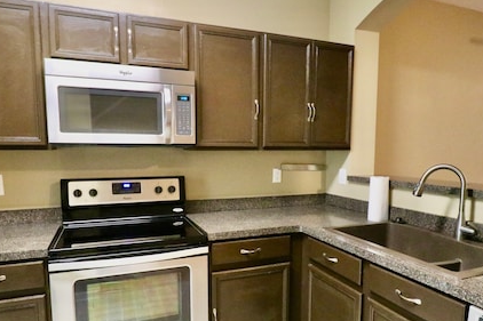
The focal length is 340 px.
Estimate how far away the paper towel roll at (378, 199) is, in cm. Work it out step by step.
Edge pixels: (380, 175), (377, 222)
Actual size ~ 29.0 cm
Size in pixels = sqrt((380 - 377)**2 + (222 - 175)**2) = 47 px
Distance = focal length * actual size / size in pixels = 340 * 29.0 / 47 = 209.8 cm
